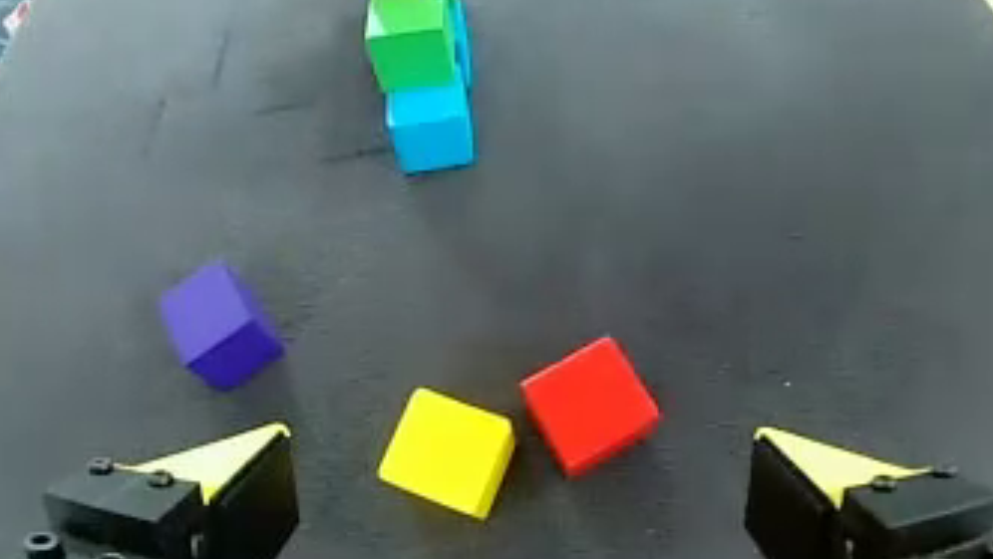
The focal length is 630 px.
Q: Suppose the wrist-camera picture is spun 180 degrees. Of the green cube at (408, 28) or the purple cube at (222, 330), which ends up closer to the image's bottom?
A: the green cube
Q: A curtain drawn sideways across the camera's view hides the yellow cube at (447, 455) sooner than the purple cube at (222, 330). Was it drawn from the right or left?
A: right
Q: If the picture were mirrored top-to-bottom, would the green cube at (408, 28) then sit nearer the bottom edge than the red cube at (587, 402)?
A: yes
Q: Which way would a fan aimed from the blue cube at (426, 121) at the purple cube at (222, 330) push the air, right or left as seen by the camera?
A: left
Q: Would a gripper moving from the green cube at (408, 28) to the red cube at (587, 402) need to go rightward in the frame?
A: yes
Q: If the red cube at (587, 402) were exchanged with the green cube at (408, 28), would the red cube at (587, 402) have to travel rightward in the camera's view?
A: no
